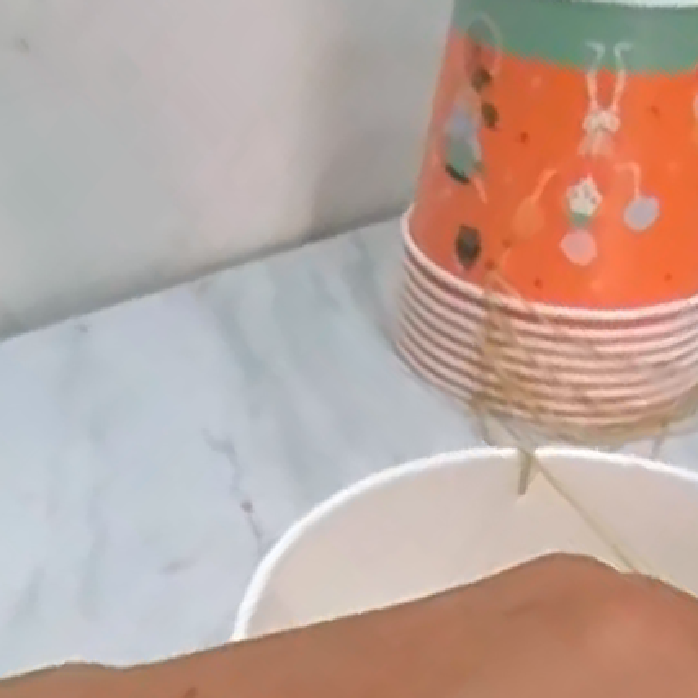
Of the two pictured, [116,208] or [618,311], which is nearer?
[618,311]

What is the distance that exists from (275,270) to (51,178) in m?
0.135

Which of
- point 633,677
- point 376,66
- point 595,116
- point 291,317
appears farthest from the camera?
point 376,66

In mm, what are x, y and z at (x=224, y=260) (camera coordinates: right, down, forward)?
(-72, -51, 731)

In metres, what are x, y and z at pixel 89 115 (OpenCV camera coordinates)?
(-0.131, -0.118, 0.643)

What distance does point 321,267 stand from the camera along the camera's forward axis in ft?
2.360

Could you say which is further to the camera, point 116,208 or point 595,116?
point 116,208

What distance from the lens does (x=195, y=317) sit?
0.656m

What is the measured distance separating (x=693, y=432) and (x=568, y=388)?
6.6 cm

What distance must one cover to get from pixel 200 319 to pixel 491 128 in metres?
0.187

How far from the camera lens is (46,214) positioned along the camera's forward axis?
0.656 metres

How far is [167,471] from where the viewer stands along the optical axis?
55.3 centimetres

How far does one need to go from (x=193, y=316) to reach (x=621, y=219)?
228 millimetres

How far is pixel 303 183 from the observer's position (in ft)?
2.425

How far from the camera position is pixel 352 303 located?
0.685 m

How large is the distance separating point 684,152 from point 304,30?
240 mm

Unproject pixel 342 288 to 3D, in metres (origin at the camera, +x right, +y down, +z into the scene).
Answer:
(-0.004, -0.033, 0.698)

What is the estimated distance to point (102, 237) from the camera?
0.682 metres

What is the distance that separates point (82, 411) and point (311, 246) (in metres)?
0.207

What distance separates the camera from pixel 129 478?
1.796ft

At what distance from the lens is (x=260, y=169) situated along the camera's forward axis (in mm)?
719

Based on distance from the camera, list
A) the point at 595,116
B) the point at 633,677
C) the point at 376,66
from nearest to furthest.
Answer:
the point at 633,677 → the point at 595,116 → the point at 376,66

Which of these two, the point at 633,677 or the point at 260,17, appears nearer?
the point at 633,677
